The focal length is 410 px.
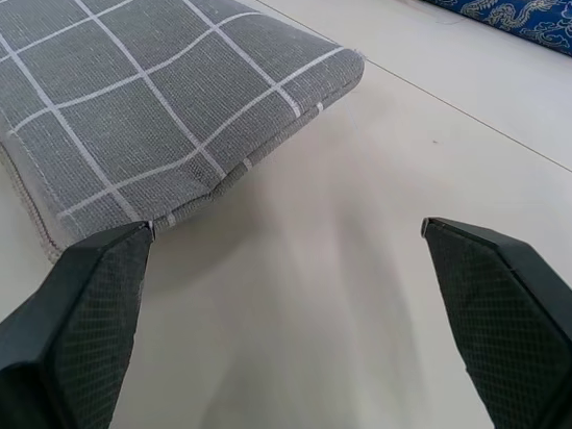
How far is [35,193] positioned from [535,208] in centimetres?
18.9

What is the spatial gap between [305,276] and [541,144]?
15.5cm

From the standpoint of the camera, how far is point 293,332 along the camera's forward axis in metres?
0.117

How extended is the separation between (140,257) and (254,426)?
4.9 cm

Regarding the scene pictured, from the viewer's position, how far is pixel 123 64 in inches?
6.22

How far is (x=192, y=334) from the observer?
0.110 metres

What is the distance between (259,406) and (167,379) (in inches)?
0.94

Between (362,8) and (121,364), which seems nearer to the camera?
(121,364)

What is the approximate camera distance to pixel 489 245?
0.076 meters

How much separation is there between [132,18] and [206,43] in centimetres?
4.4

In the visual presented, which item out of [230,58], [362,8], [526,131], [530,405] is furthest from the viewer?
[362,8]

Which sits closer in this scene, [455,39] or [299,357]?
[299,357]

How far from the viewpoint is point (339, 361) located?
0.373ft

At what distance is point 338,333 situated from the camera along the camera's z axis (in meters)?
0.120

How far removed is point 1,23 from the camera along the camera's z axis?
18.0 centimetres

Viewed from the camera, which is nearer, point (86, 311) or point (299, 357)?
point (86, 311)

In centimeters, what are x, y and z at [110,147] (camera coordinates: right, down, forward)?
(-5.8, -2.2, 13.3)

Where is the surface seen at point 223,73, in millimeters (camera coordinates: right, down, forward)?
(-23, -51, 148)

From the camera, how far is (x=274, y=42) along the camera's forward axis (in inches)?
6.05

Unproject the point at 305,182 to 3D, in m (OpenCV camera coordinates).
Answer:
(0.008, -0.012, 0.161)

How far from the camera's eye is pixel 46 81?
6.10 inches

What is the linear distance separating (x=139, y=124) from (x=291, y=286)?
0.249 feet

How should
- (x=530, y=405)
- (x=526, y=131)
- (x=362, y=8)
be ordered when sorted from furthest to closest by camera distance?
1. (x=362, y=8)
2. (x=526, y=131)
3. (x=530, y=405)
